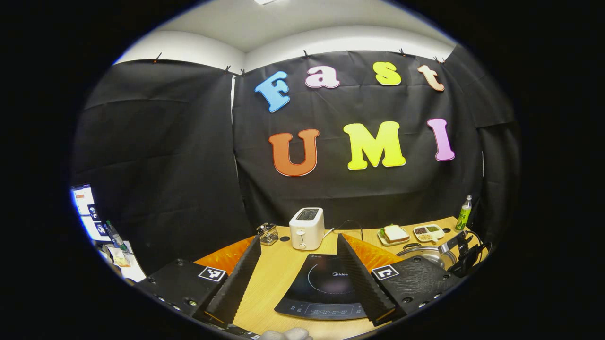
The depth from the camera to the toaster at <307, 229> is 54.6 centimeters.
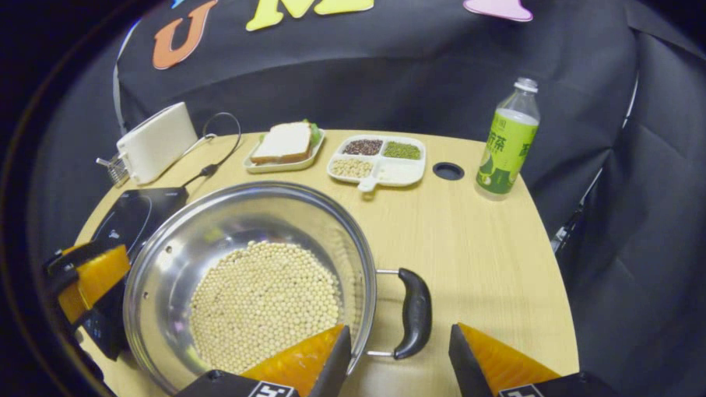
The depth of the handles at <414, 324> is 13.9 centimeters.
